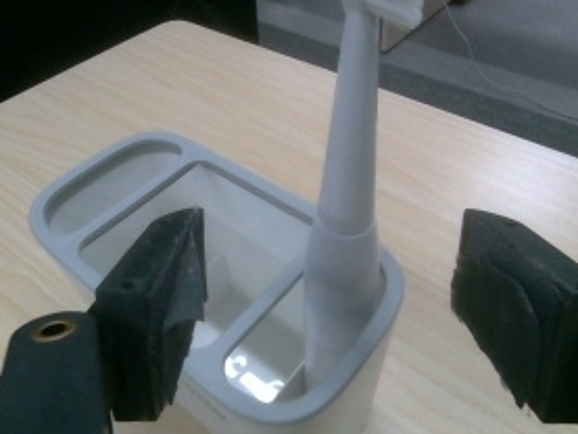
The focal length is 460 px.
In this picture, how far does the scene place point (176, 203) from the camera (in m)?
0.214

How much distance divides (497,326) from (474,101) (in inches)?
65.45

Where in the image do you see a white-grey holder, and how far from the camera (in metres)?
[119, 174], 0.215 metres

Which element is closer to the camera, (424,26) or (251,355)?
(251,355)

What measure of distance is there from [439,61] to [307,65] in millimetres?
1465

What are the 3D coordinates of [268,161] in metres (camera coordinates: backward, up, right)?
(-0.377, 0.046, -0.017)

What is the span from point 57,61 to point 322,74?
0.801 meters

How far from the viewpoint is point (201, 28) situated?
0.543 metres

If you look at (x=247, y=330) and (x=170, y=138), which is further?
(x=170, y=138)

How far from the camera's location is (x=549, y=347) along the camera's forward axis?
0.070 m

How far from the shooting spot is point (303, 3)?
2.139 metres

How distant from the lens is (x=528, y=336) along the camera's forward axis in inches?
2.93

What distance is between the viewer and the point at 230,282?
0.913ft

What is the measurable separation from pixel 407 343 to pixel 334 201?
0.167 meters

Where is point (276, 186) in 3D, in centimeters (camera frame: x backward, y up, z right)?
(-18.9, 1.3, -0.5)

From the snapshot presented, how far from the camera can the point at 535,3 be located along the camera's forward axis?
204.5 centimetres

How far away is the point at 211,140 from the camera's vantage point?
398mm

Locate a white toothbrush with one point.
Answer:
(345, 167)

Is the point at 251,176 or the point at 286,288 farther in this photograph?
the point at 251,176
